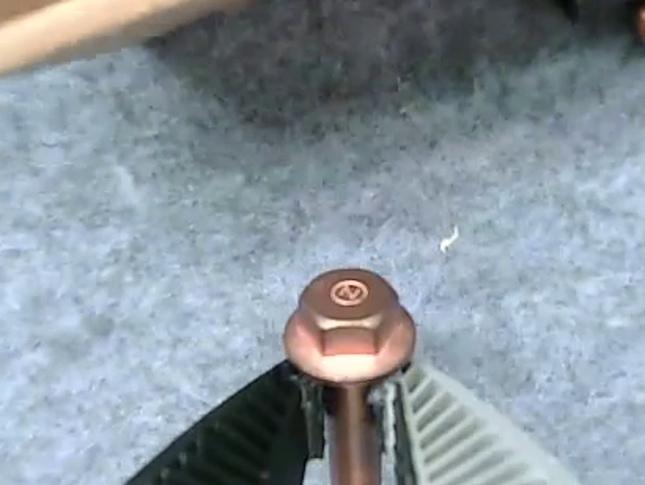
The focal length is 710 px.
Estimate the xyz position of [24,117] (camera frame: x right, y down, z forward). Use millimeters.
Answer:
(-56, -24, 140)

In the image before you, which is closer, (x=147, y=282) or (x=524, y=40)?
(x=524, y=40)

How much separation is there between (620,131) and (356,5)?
0.176ft

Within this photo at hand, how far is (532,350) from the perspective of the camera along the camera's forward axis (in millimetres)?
147

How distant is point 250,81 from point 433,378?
0.207 ft

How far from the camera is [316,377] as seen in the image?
0.115m

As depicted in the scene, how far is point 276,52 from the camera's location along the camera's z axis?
0.131 meters

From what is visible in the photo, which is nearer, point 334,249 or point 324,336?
point 324,336

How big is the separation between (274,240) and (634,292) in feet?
0.242

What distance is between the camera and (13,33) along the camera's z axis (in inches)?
3.30

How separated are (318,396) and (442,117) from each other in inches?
2.19

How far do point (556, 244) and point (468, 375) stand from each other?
3.4 cm

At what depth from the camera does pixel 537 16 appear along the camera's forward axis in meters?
0.124

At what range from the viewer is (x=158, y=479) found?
3.78 inches

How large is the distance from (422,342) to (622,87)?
0.063 meters

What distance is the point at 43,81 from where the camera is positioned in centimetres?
13.7

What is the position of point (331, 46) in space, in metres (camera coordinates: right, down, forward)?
(0.002, -0.035, 0.129)

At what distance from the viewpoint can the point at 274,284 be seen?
0.147 m

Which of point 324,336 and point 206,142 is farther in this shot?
point 206,142

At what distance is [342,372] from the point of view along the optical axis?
113mm

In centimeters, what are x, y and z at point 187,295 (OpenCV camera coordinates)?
(-2.8, 1.1, 15.0)
